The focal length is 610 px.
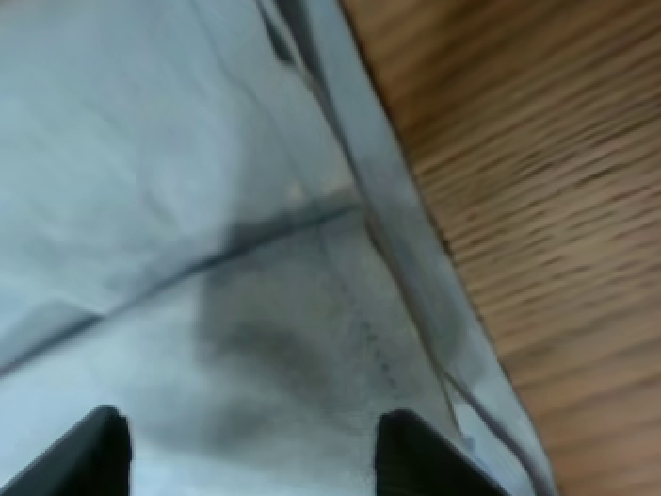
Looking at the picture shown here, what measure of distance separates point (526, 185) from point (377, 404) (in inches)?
2.50

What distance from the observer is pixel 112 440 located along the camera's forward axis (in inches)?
3.23

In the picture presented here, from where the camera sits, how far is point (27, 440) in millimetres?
178

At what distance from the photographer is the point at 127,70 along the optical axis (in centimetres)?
10.9

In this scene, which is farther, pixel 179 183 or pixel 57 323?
pixel 57 323

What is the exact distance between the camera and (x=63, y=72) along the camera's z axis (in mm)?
110

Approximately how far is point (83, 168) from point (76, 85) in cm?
1.8

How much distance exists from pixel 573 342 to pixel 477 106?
58 millimetres

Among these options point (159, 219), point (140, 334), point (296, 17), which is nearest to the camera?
point (296, 17)

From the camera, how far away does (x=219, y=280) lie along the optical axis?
0.134 m

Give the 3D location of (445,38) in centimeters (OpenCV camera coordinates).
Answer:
(1.9, -3.6, 10.5)

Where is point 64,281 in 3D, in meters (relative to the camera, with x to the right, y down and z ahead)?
(-0.063, 0.008, 0.140)

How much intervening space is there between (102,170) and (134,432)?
0.275 feet

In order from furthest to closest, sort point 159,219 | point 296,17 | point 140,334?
point 140,334 > point 159,219 > point 296,17

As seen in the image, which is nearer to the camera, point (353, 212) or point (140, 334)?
point (353, 212)

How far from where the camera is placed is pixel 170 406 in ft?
0.528

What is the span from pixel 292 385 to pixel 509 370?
5.0 centimetres

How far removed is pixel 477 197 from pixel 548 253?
19mm

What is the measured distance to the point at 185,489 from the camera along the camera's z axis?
18.0 cm

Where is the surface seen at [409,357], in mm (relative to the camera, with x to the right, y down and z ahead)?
(17, 24, 142)

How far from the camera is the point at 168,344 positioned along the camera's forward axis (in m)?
0.148

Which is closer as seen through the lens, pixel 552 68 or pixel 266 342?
pixel 552 68

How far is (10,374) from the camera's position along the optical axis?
16.3cm
